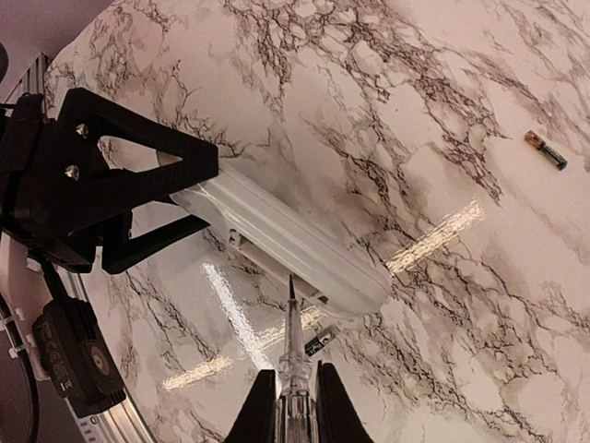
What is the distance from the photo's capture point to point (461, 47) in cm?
22.8

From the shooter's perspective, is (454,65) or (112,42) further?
(112,42)

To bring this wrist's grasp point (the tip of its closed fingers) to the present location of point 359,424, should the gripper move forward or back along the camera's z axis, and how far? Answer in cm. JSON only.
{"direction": "back", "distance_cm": 3.2}

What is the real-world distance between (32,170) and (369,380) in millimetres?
246

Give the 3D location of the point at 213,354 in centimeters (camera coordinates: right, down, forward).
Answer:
(-6.3, 11.5, 25.0)

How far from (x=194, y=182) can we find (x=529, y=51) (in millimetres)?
313

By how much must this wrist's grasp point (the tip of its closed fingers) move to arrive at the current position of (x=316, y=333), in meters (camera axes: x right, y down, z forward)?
(0.020, 0.035, 0.137)

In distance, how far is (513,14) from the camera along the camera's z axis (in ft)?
0.709

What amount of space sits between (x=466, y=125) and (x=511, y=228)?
3.47 inches

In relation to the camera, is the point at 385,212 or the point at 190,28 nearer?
the point at 385,212

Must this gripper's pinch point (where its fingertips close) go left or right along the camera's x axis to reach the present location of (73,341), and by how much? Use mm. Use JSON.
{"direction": "left", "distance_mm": 93}

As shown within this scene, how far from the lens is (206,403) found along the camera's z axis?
24.5 centimetres

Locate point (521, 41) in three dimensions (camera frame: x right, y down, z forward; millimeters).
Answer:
(222, -168, 212)

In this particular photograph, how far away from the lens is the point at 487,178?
21.1 cm

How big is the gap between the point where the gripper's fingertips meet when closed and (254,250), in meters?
0.078

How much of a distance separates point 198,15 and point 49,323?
353 millimetres

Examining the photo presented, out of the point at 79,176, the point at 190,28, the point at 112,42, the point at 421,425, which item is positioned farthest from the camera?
the point at 112,42

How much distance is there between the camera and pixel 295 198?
24.9cm

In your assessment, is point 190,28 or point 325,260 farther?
point 190,28

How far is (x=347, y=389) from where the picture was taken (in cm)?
21.8

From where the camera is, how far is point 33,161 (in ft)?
0.329

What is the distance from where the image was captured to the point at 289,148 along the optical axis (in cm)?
25.7

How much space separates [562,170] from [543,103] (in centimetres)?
6.1

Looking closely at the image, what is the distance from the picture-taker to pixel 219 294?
0.255 m

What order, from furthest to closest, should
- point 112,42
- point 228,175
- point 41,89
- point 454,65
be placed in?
1. point 41,89
2. point 112,42
3. point 454,65
4. point 228,175

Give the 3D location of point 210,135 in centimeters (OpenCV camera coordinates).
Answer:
(-7.1, -7.7, 27.9)

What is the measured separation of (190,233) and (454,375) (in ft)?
0.700
